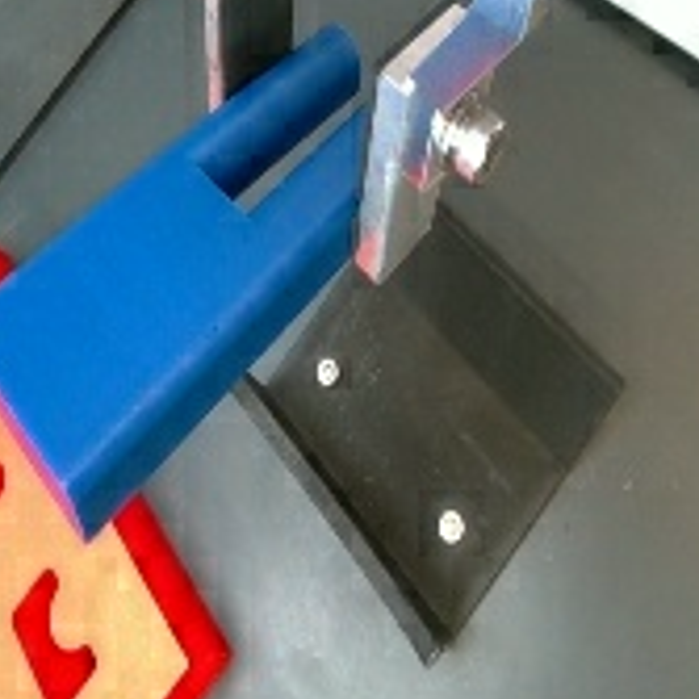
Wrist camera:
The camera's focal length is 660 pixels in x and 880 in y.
**Question:** What depth would a depth sensor at the camera report for the surface at (500, 357) in cm?
**Answer:** approximately 29.1 cm

**Question:** How far from the surface at (408, 228) is the surface at (429, 629) in cm?
**Answer:** approximately 13.3 cm

**Question:** Check which of the surface at (483, 43) and the surface at (408, 228) is farther from the camera.
**Answer:** the surface at (408, 228)

